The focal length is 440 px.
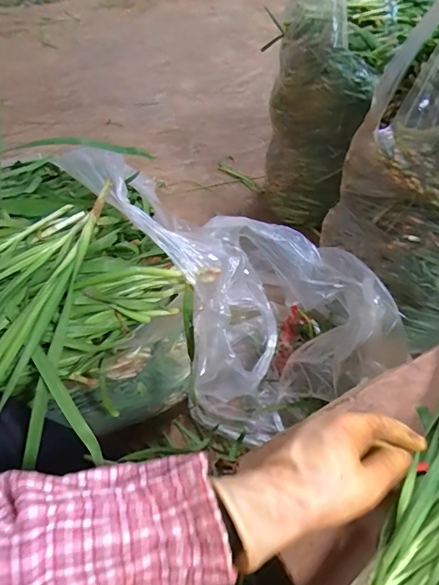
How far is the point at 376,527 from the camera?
0.40 meters

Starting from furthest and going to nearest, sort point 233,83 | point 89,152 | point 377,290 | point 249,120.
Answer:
point 233,83 → point 249,120 → point 377,290 → point 89,152

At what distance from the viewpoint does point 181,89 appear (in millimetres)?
1627

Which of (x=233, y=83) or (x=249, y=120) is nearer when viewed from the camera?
(x=249, y=120)

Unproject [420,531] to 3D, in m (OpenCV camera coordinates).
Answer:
(0.163, 0.194, 0.363)

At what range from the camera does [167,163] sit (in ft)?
4.42

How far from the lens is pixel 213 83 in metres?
1.64

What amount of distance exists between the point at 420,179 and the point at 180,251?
373 millimetres

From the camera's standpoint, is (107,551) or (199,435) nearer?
(107,551)

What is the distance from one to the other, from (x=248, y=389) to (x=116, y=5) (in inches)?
78.28

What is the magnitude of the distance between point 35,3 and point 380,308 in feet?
7.41

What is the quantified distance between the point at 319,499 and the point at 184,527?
9.8 centimetres

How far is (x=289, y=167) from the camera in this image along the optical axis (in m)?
1.05

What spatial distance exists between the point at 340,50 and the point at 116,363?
68.7 centimetres

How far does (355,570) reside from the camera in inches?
14.81

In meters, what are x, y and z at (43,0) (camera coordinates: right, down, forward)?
(-0.856, -1.422, 2.098)

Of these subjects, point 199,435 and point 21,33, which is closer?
point 199,435

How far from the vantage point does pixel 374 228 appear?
72.7 centimetres

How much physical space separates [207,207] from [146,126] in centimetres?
44.3

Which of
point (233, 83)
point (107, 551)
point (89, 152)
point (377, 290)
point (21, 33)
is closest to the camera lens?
point (107, 551)

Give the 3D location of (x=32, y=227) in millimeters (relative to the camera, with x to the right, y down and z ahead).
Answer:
(-219, -76, 510)

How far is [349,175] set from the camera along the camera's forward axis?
0.73 metres

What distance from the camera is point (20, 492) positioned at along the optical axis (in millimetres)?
273
